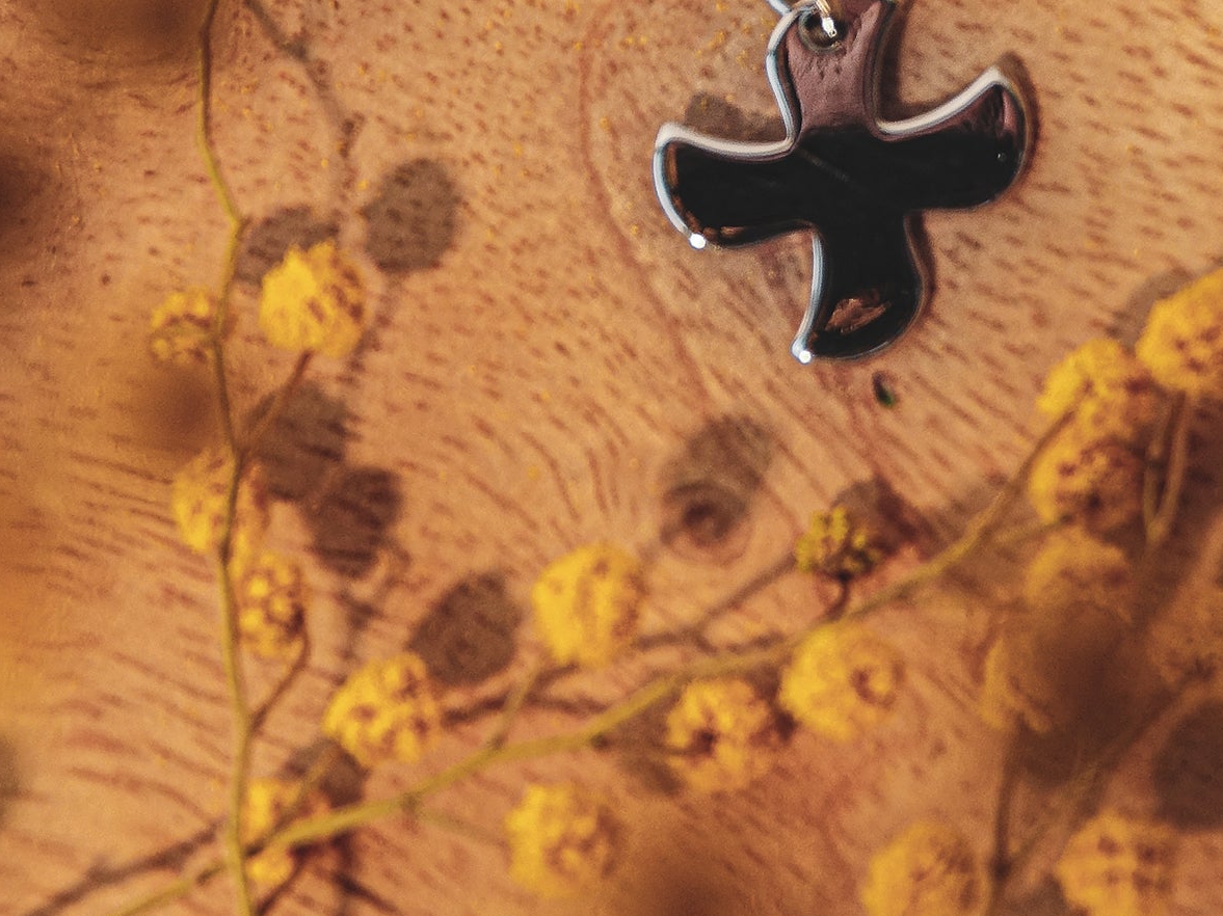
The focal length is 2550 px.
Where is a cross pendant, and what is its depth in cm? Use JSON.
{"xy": [847, 170], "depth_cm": 12.3}
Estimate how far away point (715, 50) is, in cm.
12.8
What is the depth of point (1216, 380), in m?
0.118
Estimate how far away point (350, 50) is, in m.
0.129
